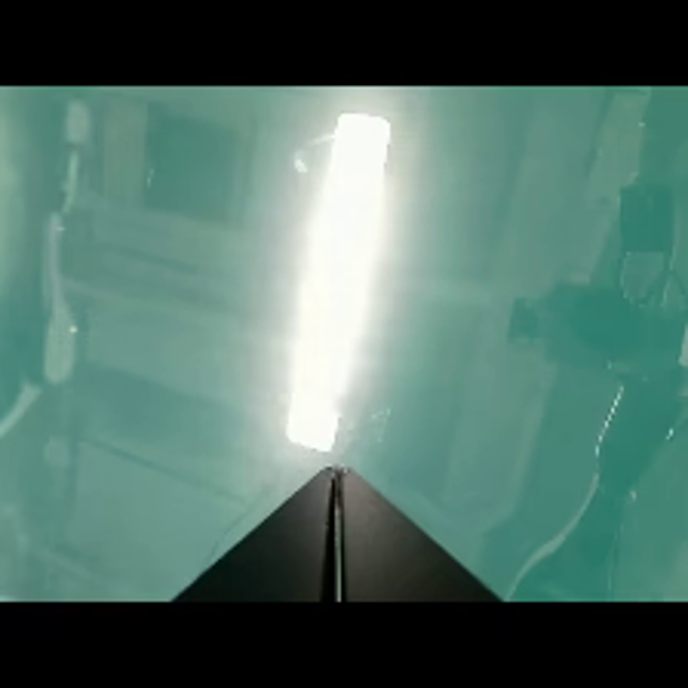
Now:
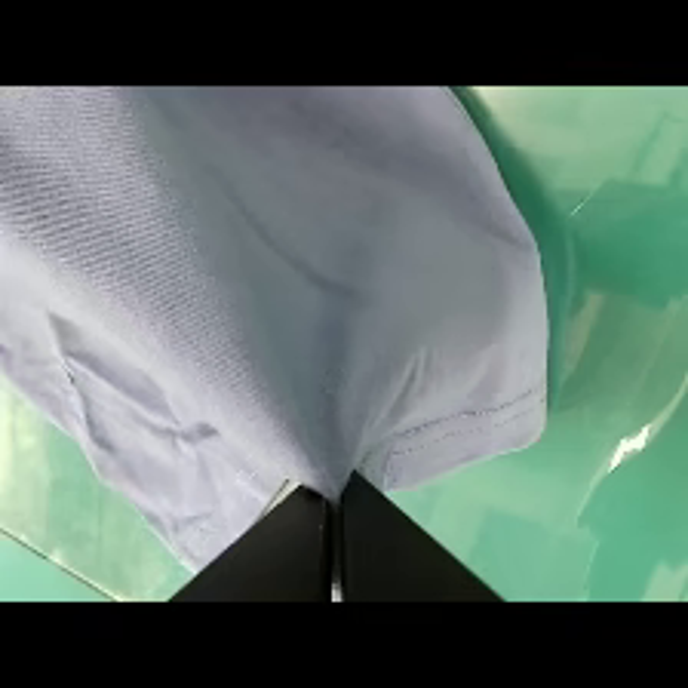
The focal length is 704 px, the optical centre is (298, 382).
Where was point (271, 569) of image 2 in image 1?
on the gripper
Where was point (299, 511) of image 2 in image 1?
on the gripper
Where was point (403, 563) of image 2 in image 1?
on the gripper
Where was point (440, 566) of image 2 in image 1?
on the gripper
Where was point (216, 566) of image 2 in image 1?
on the gripper
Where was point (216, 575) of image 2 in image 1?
on the gripper
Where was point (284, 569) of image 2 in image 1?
on the gripper
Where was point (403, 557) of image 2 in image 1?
on the gripper
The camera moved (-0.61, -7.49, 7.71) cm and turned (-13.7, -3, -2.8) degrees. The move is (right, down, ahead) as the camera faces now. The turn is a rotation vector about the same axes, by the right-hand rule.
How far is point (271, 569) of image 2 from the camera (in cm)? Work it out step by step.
In image 1: it moves with the camera, so can't triangulate
Depth by eye ≈ 11.3 cm
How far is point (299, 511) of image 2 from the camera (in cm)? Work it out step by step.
In image 1: it moves with the camera, so can't triangulate
Depth by eye ≈ 13.5 cm
